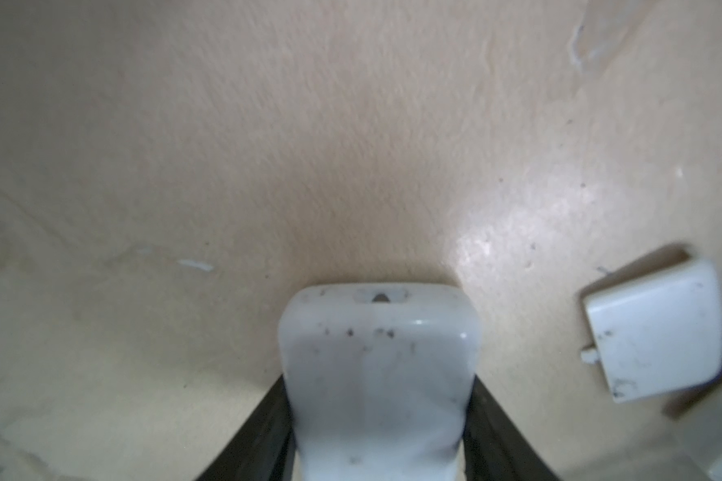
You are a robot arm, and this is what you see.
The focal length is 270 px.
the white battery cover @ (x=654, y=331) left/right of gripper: Right.
